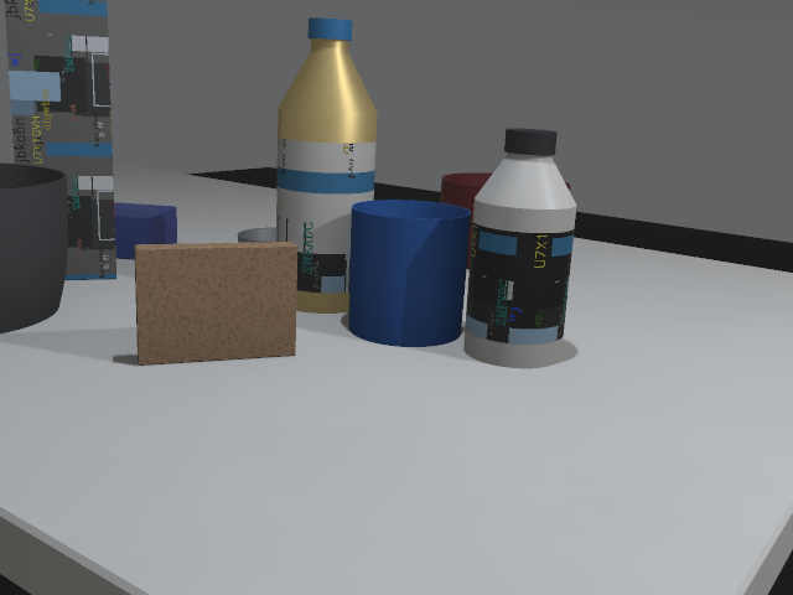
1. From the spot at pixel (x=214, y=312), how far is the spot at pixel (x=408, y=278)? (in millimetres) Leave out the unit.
119
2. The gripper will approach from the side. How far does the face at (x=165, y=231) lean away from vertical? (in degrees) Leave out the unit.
0
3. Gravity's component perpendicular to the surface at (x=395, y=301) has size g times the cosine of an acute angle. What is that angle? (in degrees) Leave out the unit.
89
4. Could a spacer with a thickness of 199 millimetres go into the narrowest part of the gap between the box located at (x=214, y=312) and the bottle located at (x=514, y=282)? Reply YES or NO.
NO
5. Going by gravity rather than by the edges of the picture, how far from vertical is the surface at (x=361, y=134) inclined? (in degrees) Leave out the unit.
0
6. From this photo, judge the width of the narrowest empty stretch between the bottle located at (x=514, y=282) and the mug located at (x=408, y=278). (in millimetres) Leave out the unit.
8
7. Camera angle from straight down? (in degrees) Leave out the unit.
75
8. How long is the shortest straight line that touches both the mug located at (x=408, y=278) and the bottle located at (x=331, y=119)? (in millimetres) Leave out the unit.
15
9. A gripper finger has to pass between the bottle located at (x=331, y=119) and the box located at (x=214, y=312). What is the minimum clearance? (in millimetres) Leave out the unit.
84
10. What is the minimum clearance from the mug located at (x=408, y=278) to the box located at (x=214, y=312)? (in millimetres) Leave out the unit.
50
